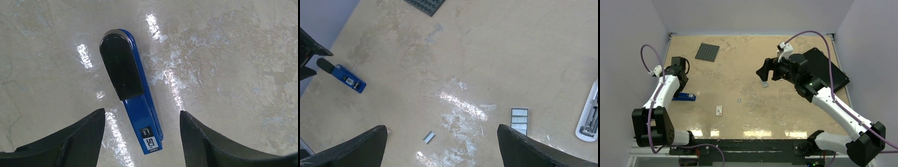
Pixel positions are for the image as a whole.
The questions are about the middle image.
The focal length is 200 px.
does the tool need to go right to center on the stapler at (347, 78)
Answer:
no
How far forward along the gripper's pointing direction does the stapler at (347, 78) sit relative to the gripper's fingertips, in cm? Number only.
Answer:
29.9
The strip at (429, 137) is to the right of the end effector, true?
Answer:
no
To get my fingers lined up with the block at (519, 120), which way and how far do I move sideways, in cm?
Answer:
right by 13.9
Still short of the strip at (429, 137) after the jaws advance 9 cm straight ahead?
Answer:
yes
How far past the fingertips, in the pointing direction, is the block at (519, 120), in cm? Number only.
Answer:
12.2
